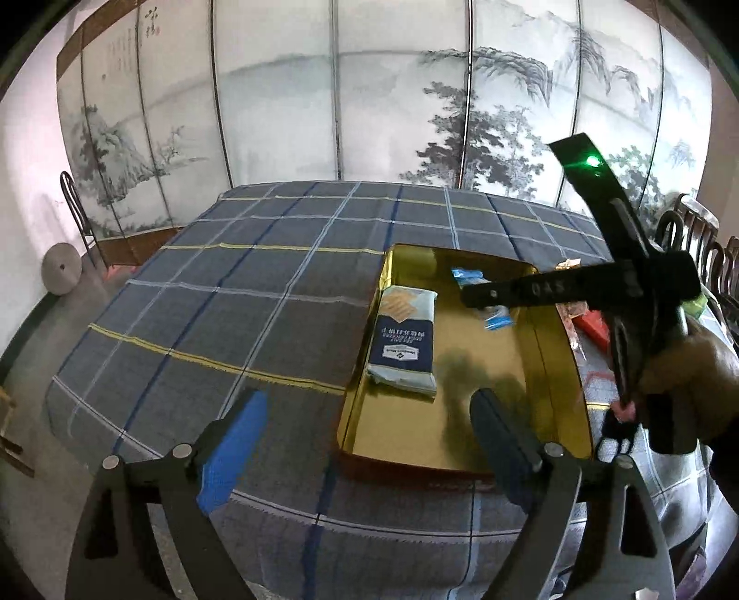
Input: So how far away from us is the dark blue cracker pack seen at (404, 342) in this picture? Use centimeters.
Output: 24.7 cm.
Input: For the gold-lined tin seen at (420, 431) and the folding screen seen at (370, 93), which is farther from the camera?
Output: The folding screen.
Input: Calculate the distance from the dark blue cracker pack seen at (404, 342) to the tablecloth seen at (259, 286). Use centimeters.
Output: 20.2 cm.
